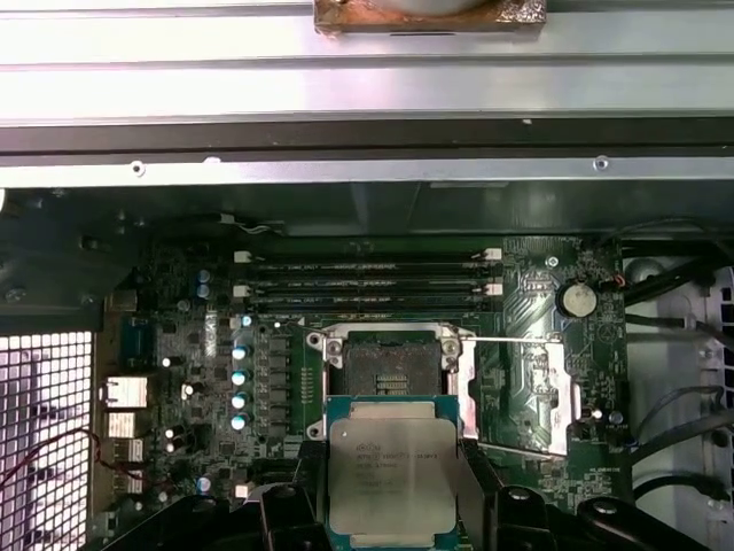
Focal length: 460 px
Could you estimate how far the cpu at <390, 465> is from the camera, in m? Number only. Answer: 0.151
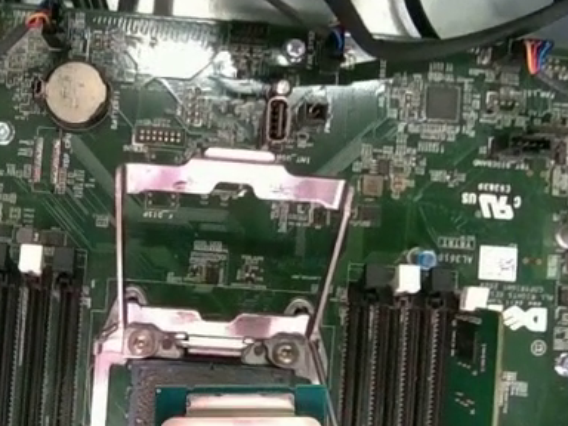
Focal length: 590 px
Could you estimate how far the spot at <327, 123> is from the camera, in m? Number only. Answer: 0.201
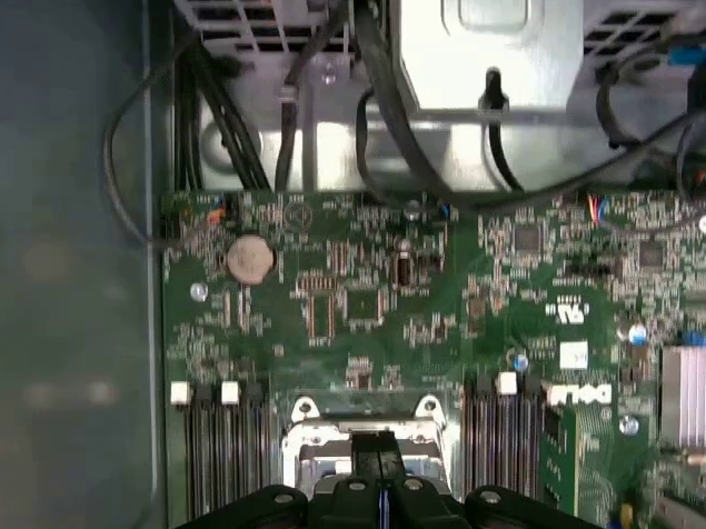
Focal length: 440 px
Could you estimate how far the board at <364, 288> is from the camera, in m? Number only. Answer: 0.196
